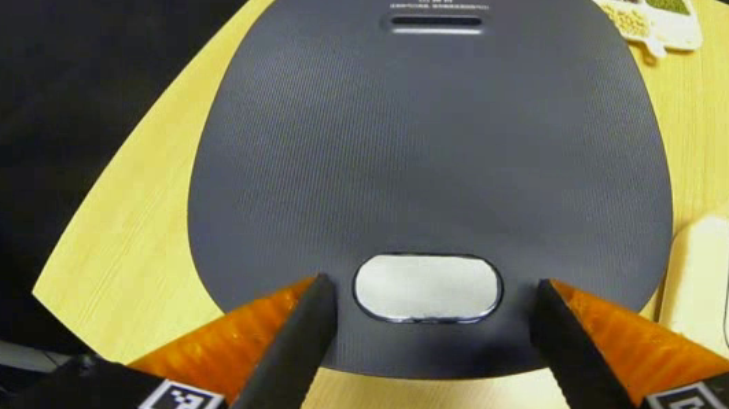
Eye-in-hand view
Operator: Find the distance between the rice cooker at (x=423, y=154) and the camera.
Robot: I'd say 176mm.
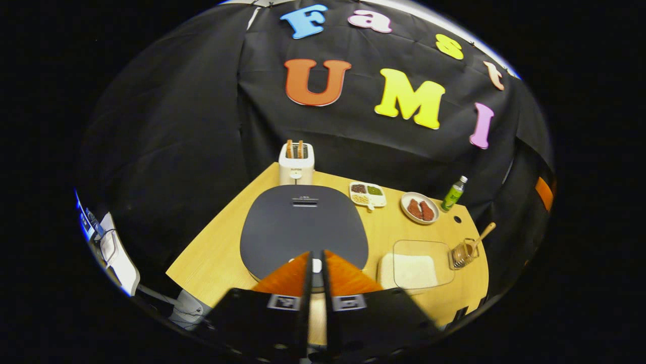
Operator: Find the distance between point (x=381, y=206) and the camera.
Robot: I'd say 593mm.
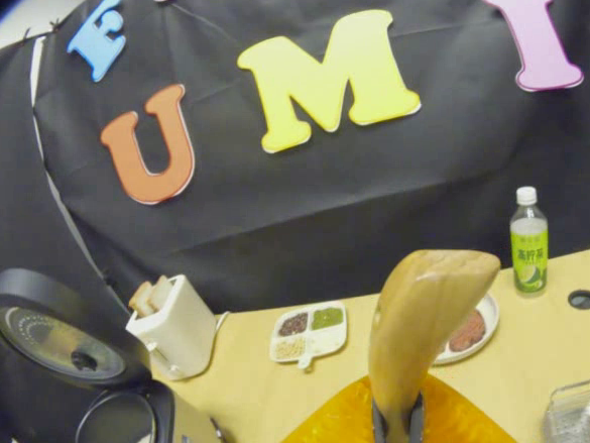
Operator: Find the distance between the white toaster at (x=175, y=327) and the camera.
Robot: I'd say 580mm.
